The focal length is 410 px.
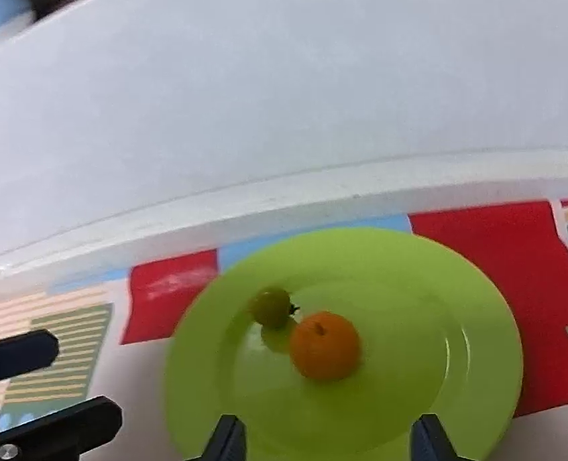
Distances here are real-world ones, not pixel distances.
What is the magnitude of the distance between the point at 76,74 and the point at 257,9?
0.138 metres

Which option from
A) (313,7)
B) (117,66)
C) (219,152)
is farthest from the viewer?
(219,152)

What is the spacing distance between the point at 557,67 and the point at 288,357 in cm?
29.4

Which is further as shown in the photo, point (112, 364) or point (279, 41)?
point (112, 364)

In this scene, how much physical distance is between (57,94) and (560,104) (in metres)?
0.390

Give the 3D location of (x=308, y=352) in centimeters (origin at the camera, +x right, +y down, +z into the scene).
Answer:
(1.3, 6.6, 21.8)

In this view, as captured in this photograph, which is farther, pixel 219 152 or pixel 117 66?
pixel 219 152

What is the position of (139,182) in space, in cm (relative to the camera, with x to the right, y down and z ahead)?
(-11.8, -4.3, 32.5)

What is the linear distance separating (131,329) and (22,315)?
151 mm

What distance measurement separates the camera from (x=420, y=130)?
11.63 inches

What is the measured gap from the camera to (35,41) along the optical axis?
0.813 feet

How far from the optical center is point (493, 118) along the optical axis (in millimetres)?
284

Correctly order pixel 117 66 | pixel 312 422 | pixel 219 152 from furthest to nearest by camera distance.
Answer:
pixel 219 152 → pixel 117 66 → pixel 312 422

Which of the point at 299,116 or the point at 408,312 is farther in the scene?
the point at 299,116

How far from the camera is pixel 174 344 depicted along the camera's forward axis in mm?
258

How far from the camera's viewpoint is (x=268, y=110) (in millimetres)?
291

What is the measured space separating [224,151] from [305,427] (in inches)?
8.07

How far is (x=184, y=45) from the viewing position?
0.858 feet

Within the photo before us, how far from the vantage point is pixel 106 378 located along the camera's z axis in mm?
273

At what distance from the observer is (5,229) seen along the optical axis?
346 millimetres

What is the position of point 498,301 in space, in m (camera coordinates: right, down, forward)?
(0.130, 0.040, 0.225)

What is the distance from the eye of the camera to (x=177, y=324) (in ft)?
0.977

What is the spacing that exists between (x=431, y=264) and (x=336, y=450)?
0.141 meters
